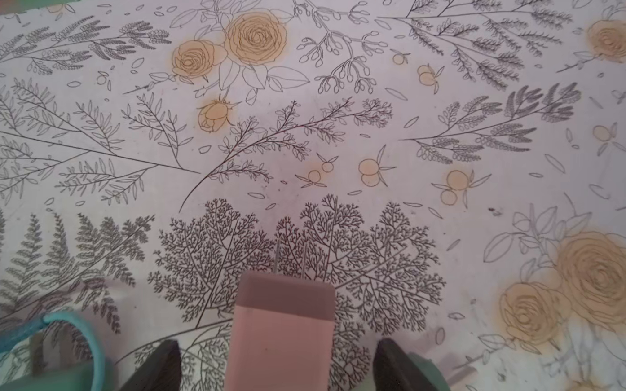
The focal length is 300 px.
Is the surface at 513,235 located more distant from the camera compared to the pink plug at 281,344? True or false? true
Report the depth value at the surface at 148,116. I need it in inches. It's about 6.5 in away.
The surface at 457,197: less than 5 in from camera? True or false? false
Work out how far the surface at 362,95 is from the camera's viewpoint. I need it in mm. I'd estimate 182 mm.
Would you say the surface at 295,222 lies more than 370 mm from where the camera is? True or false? false
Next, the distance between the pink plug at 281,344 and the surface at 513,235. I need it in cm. I'd say 13.0 cm.
